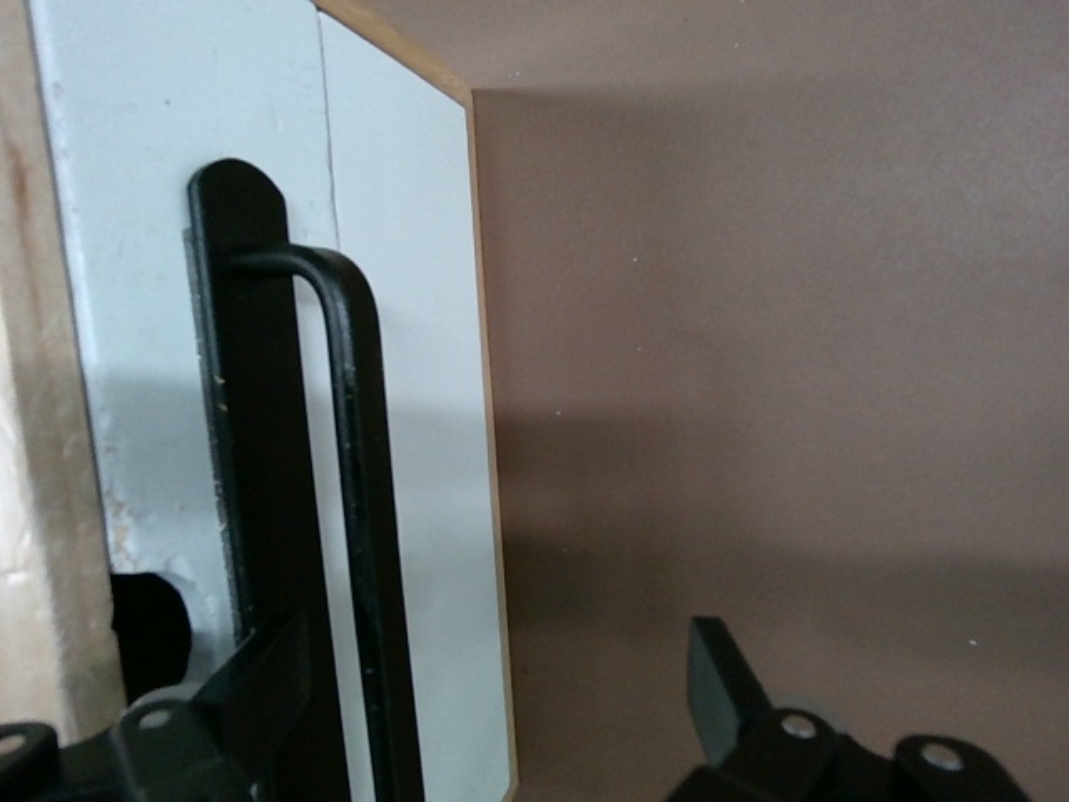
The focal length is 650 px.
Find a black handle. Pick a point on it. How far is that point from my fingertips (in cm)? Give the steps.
Where the fingertips would meet: at (499, 653), depth: about 16.4 cm
Black handle: at (246, 259), depth: about 15.3 cm
Ahead = object depth - fingertip depth = 15.3 - 16.4 = -1.1 cm
Right of the fingertips: about -5.9 cm
Down from the fingertips: about -9.8 cm
Straight-line distance = sqrt(ahead^2 + right^2 + down^2) = sqrt((-1.1)^2 + (-5.9)^2 + (-9.8)^2) = 11.5 cm
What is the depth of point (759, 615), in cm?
28.1
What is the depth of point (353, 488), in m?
0.155
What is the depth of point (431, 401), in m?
0.256
